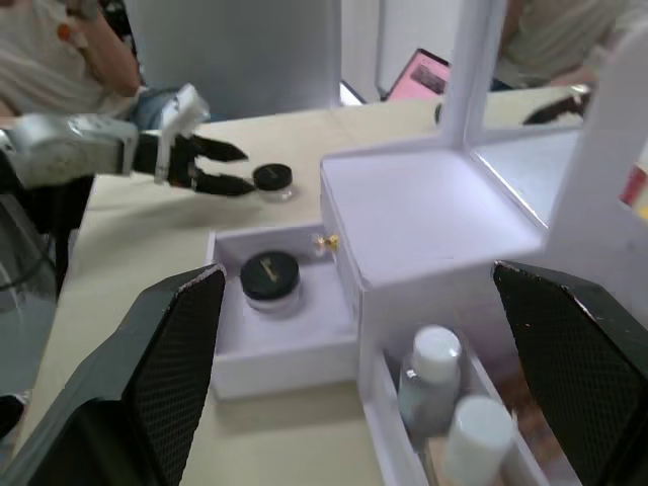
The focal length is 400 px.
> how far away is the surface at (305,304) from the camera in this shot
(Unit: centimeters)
35.8
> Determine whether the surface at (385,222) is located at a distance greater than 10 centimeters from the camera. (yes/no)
yes
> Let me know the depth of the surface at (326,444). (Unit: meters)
0.277
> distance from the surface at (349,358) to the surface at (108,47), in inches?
40.2
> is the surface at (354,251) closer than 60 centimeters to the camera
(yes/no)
yes
